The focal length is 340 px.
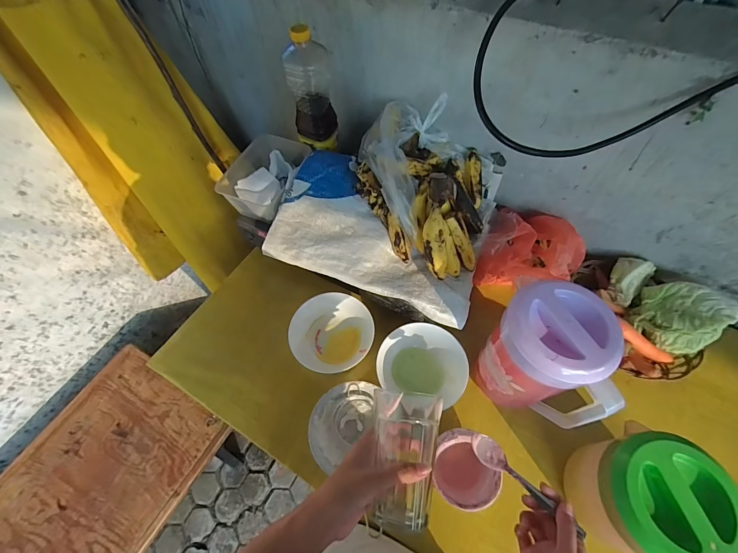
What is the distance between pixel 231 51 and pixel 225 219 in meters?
0.389

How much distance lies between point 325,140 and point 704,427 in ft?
2.649

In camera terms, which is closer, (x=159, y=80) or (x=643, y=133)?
(x=643, y=133)

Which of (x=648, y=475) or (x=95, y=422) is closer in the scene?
(x=648, y=475)

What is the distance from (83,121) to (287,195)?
1.242 feet

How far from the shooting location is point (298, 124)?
64.6cm

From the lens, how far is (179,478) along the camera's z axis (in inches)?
29.64

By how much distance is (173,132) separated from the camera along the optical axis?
690 mm

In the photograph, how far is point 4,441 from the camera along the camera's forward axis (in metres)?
0.829

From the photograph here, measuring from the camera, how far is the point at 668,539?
13.98 inches

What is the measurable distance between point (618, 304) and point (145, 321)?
121.2 centimetres

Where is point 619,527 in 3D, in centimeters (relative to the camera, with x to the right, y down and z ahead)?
(27.8, 27.8, 37.5)

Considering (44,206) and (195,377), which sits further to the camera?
(44,206)

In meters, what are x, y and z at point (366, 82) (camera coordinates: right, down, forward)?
(-0.005, -0.359, 0.626)

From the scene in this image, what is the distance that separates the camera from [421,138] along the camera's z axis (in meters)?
0.548

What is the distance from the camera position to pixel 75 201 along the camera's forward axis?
0.716 m

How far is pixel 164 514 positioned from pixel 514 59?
1069mm

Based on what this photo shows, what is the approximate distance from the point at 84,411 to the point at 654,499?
3.549 ft

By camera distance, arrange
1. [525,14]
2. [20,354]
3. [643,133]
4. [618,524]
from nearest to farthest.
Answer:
[618,524]
[525,14]
[643,133]
[20,354]

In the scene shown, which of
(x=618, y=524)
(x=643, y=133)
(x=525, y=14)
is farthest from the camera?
(x=643, y=133)

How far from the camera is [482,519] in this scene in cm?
49.2

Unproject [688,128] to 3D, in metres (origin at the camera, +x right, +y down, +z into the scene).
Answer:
(0.409, -0.189, 0.432)

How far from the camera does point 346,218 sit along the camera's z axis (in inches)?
23.15
